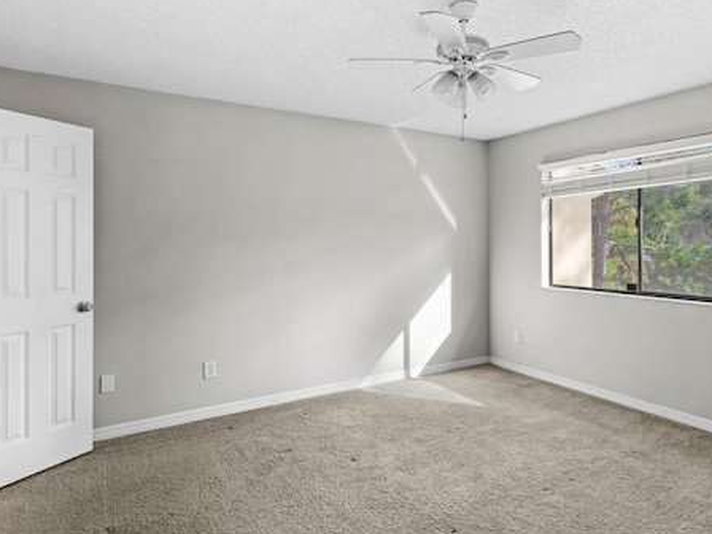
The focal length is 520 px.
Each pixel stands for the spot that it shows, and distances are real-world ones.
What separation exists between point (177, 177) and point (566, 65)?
9.10 ft

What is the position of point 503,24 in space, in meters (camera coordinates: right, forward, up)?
(0.74, 2.50, 1.22)

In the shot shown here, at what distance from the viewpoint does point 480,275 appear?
211 inches

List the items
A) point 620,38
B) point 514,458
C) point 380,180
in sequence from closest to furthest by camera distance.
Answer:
1. point 620,38
2. point 514,458
3. point 380,180

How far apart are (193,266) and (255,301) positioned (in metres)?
0.55

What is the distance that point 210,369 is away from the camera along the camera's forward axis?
403 cm

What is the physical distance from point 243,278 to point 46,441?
5.20 feet

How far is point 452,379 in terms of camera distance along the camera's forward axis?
486 centimetres

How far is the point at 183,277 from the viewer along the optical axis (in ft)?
12.8

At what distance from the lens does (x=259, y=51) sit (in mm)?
2971

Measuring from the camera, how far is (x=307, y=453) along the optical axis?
131 inches

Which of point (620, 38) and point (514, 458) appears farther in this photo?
point (514, 458)

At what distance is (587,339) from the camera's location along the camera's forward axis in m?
4.30

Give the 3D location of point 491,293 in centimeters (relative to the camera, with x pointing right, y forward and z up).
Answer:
(144, 536, -27)

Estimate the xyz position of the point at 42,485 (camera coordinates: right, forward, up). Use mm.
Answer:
(-1684, 3024, -1176)

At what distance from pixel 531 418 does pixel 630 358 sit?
3.19 ft

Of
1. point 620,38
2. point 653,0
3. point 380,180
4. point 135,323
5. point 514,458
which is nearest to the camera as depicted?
point 653,0

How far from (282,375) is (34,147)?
7.68 ft

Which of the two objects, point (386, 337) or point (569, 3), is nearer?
point (569, 3)

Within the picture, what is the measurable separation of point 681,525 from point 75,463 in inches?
130

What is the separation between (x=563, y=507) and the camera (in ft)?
8.36

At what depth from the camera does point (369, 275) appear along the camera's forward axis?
15.4ft

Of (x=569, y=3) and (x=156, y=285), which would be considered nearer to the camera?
(x=569, y=3)
